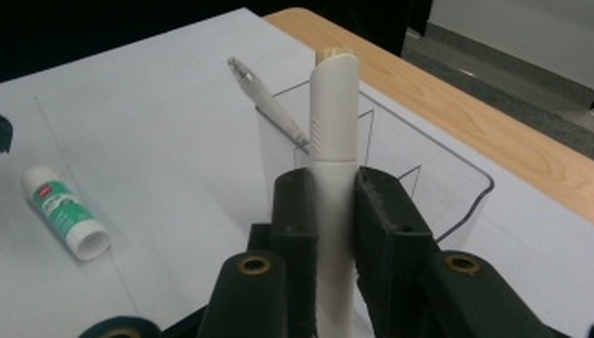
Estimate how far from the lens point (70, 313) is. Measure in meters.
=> 0.253m
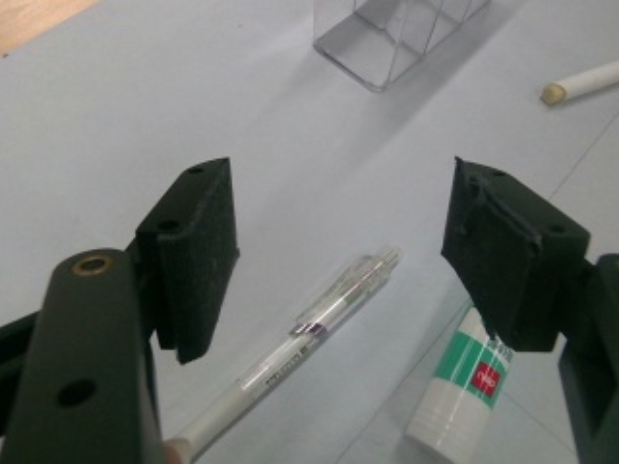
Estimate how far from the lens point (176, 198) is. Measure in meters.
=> 0.092m
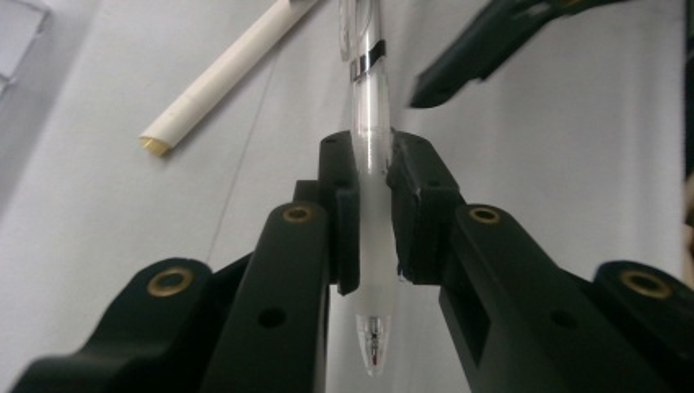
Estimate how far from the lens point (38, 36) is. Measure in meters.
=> 0.169m
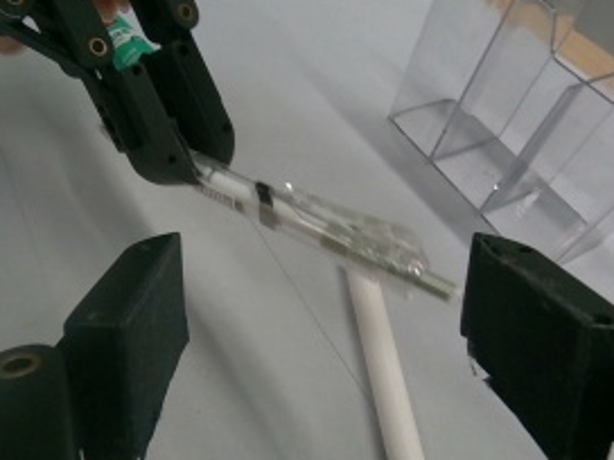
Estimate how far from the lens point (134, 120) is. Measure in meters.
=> 0.142m
